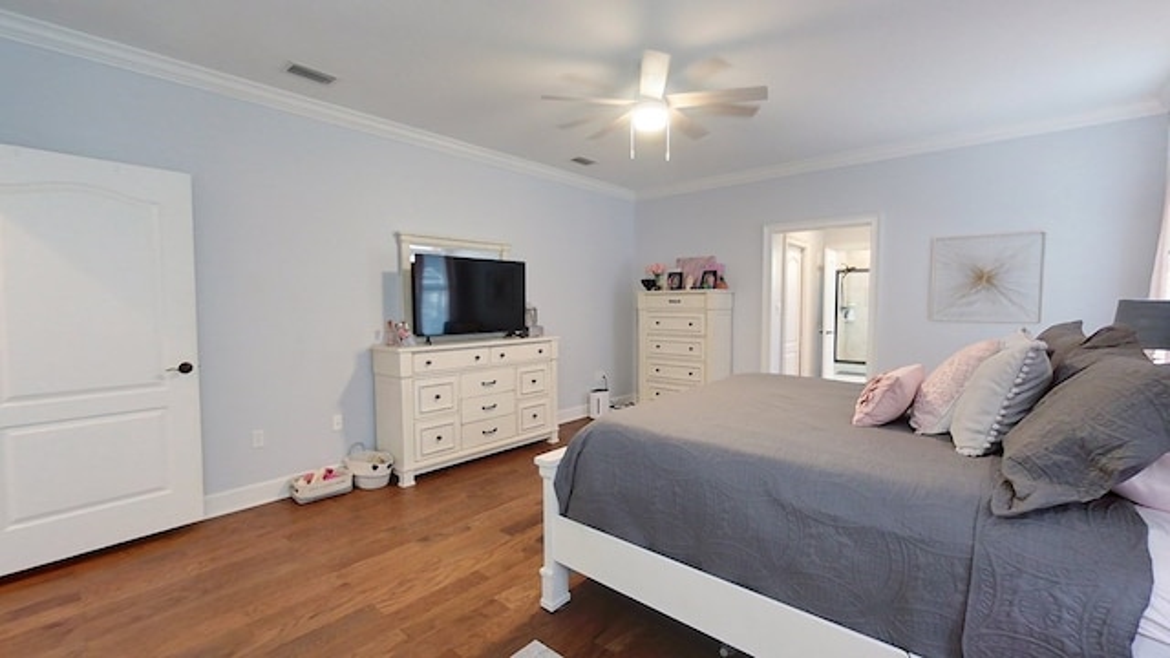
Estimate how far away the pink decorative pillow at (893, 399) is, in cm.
194.0
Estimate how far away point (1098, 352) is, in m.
1.64
